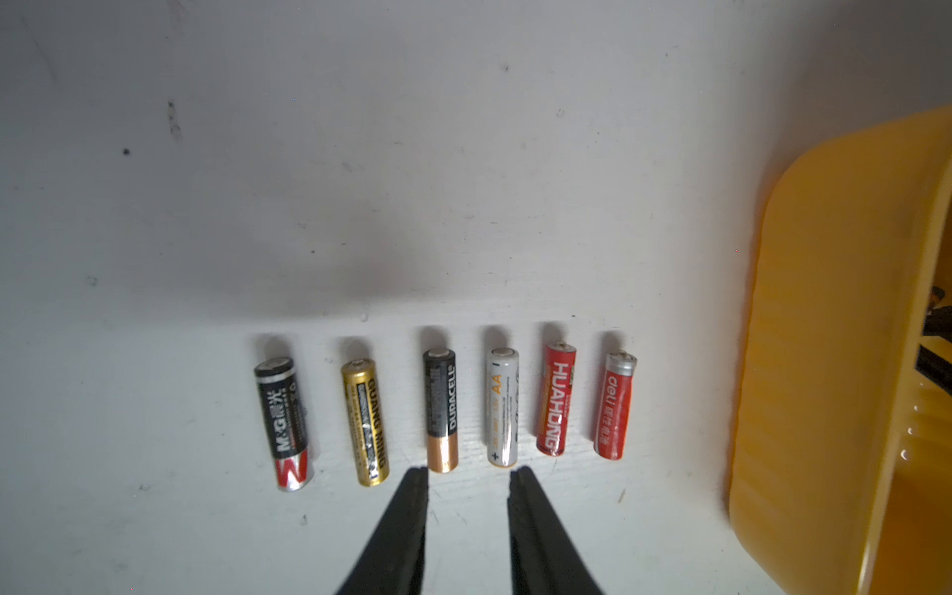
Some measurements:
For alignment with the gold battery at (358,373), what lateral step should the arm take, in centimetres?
left 4.4 centimetres
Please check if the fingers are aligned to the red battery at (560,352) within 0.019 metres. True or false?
false
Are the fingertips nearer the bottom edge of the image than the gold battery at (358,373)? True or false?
true
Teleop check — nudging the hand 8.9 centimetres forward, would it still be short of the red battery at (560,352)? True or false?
false
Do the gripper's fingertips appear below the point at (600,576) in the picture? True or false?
false
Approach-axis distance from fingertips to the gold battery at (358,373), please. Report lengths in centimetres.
~4.0 centimetres
